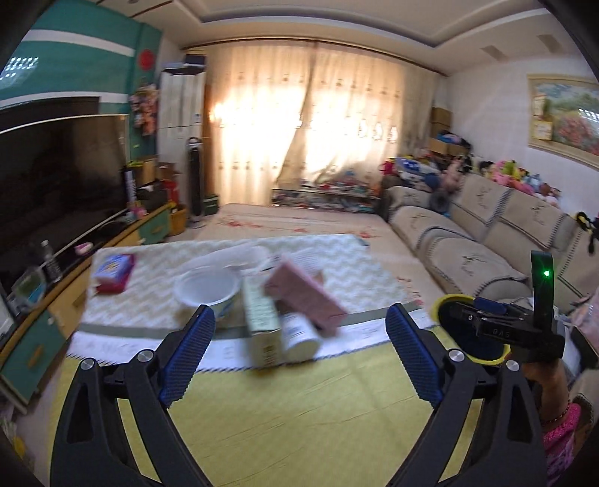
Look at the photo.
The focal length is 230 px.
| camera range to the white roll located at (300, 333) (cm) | 25.0 |
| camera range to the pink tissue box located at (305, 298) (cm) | 27.8 |
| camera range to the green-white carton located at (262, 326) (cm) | 22.1 |
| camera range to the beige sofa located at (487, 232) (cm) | 141.8 |
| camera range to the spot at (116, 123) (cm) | 119.5 |
